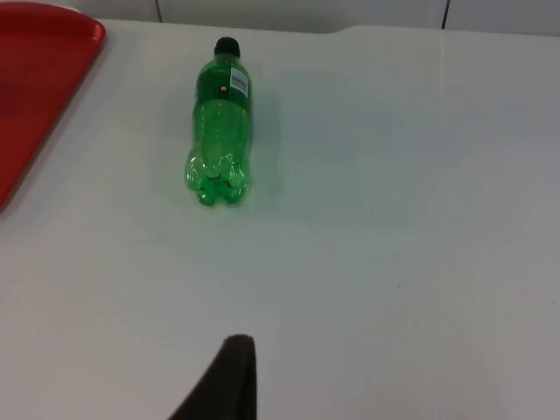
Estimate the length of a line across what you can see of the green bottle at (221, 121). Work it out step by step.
Physical size: about 5.8 cm
Edge pixels: (192, 120), (250, 123)
Size in pixels = sqrt((250 - 192)^2 + (123 - 120)^2) = 58 px
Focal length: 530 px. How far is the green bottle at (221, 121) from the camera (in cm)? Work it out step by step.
Depth = focal length * physical size / size in pixels = 530 * 5.8 / 58 = 53.0 cm
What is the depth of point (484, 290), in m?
0.45
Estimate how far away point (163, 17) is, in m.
0.77
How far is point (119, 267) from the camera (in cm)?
47.7
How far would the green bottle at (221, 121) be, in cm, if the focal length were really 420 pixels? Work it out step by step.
Depth = focal length * physical size / size in pixels = 420 * 5.8 / 58 = 42.0 cm
